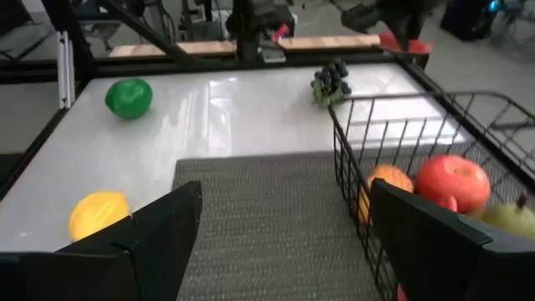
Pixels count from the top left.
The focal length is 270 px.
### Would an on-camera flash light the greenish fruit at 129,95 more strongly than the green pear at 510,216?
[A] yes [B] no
B

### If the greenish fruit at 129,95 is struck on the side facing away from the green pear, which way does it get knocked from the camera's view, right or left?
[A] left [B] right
B

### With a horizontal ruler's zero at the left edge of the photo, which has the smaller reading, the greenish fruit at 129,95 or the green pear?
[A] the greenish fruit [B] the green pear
A

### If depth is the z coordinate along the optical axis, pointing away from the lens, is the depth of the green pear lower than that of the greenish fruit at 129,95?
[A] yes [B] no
A

